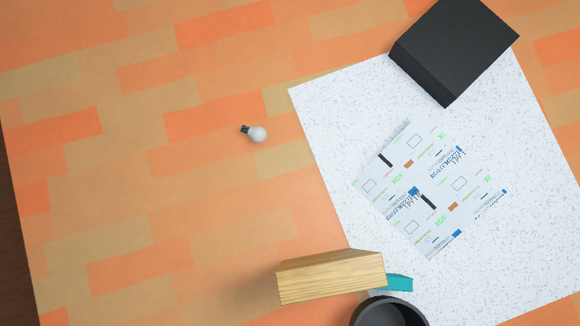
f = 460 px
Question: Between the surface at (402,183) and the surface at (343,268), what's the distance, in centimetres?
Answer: 26.7

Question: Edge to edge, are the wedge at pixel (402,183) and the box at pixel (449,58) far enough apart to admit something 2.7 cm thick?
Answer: yes

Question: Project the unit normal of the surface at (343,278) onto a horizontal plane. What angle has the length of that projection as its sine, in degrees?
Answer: 0

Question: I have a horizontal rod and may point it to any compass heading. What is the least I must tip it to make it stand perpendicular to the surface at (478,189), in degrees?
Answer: 69

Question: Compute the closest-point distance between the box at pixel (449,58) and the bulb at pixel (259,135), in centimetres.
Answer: 21.7

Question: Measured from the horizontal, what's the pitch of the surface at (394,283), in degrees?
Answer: 0

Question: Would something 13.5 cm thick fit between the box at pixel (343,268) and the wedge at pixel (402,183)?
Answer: no

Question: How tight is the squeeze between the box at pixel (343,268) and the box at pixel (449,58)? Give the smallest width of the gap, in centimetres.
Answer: 24.8

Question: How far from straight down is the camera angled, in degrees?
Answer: 9

